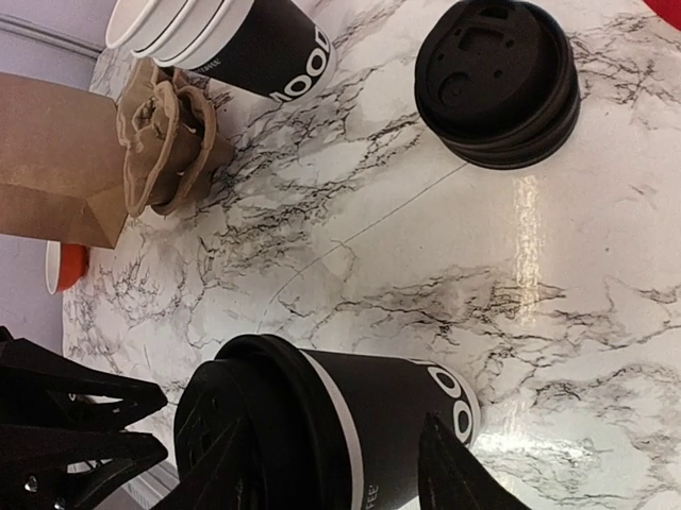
Camera distance of the spot at (x=151, y=362) (centimeters)? A rough figure will do. Don't use digits.
thirty-six centimetres
Looking at this photo, what's the depth of the spot at (x=68, y=100) (centimeters)? A rough figure will do. Don't use digits.
forty-two centimetres
I'd like to know which is nearer the camera: the spot at (x=564, y=332) or the spot at (x=295, y=366).
the spot at (x=295, y=366)
What's the z-distance of the cup located at (x=362, y=425) from the camera (centimeters)? A rough figure will do. Don't use digits.
ten centimetres
How far back from the lens is the spot at (x=86, y=375) (centimeters)? A rough figure will do. Don't use digits.
thirteen centimetres
